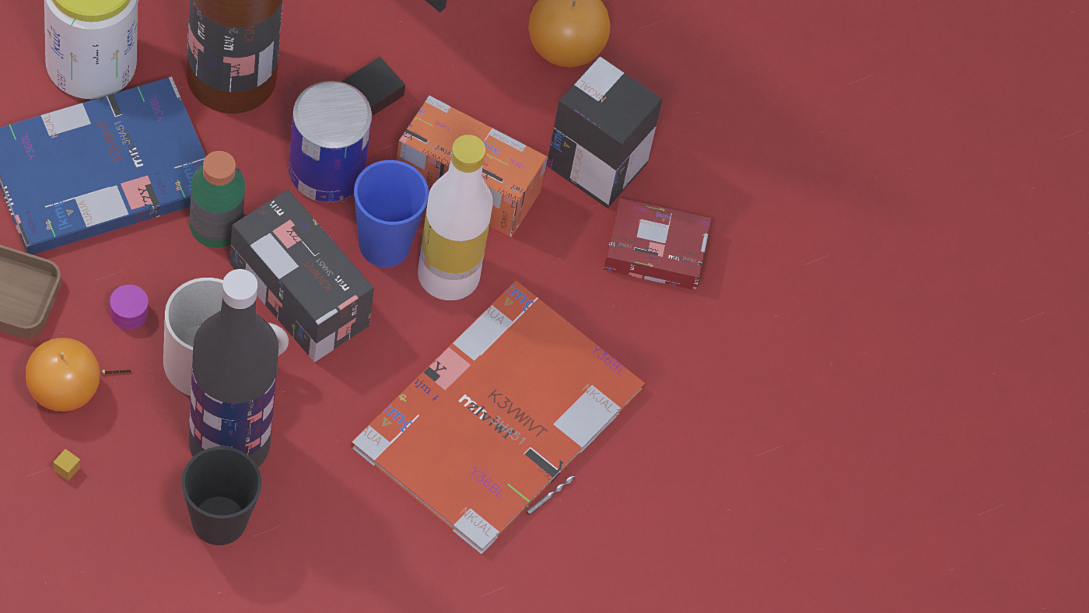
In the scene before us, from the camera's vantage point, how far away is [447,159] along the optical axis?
3816 mm

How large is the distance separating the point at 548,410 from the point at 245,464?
0.304 metres

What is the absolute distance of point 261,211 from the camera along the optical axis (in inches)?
148.07

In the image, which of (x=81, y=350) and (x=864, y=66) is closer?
(x=81, y=350)

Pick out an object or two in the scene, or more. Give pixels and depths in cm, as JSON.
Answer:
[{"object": "bottle", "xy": [456, 224], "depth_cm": 369.9}, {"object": "cup", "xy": [221, 493], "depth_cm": 369.1}]

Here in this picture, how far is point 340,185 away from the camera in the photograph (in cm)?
383.2

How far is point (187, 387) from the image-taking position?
373.3 cm

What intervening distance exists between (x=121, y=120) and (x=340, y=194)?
22.3 cm

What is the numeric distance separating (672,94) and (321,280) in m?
0.443

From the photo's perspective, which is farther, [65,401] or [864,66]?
[864,66]

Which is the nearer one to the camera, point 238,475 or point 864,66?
point 238,475

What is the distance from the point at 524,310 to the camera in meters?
3.812

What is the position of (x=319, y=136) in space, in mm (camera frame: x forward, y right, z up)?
(3767, -211, 159)

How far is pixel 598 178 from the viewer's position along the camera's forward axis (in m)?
3.857

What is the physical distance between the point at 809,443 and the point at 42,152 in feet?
2.563

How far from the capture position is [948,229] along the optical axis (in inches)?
154.14

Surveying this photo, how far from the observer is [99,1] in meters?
3.766

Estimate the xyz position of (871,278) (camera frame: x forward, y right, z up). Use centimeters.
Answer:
(388.1, 31.6, 2.7)
